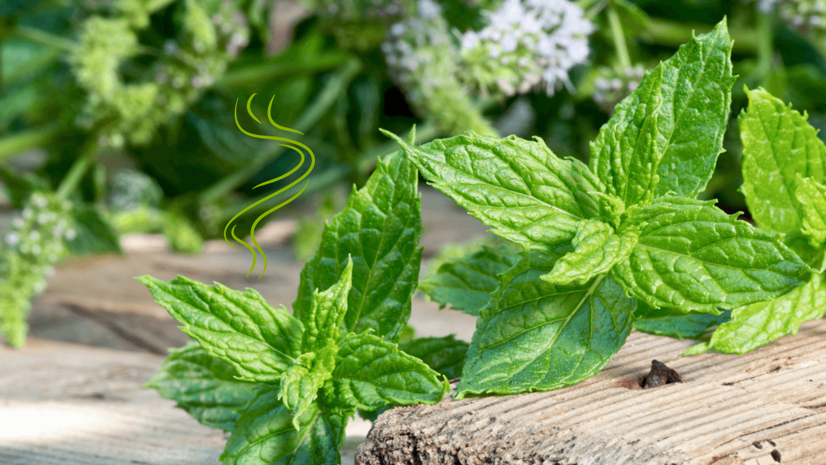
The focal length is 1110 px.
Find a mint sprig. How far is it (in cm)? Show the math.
Pixel: (606, 227)
Opposite edges: (457, 390), (728, 105)
Span in the image = sqrt((728 - 457)^2 + (390 - 105)^2) = 393 px
Real span: about 9.8 cm
Distance from the camera = focal length * real span / span in the image = 1110 * 9.8 / 393 = 27.7 cm
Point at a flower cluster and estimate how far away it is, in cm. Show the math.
Pixel: (615, 85)
Opposite edges: (595, 101), (642, 65)
Span in the image = sqrt((642 - 595)^2 + (101 - 65)^2) = 59 px
Real span: about 2.3 cm
Distance from the camera = focal length * real span / span in the image = 1110 * 2.3 / 59 = 43.3 cm
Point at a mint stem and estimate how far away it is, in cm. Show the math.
Pixel: (619, 38)
Opposite edges: (610, 6), (627, 69)
Span in the image = sqrt((627 - 610)^2 + (69 - 6)^2) = 65 px
Real span: about 2.6 cm
Distance from the camera = focal length * real span / span in the image = 1110 * 2.6 / 65 = 44.4 cm
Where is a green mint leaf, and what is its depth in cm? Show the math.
Pixel: (510, 185)
Opposite edges: (383, 131), (596, 215)
Span in the image = sqrt((596 - 383)^2 + (215 - 131)^2) = 229 px
Real span: about 5.7 cm
Distance from the camera = focal length * real span / span in the image = 1110 * 5.7 / 229 = 27.6 cm
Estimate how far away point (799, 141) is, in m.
0.300
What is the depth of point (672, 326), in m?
0.305
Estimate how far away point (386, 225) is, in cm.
28.8
